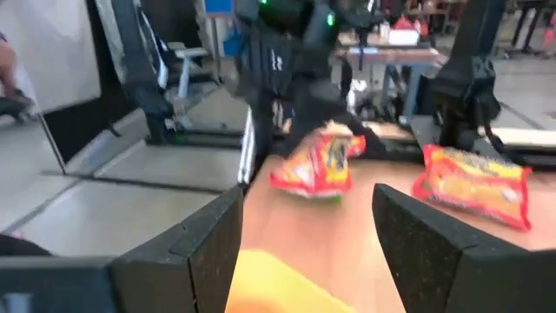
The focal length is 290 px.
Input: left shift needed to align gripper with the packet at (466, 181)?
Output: Nope.
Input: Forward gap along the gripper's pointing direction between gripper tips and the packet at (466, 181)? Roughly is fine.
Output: The packet at (466, 181) is 28 cm ahead.
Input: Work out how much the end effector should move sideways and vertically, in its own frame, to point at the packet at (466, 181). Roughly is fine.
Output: Move the gripper 26 cm to the right and 12 cm down.
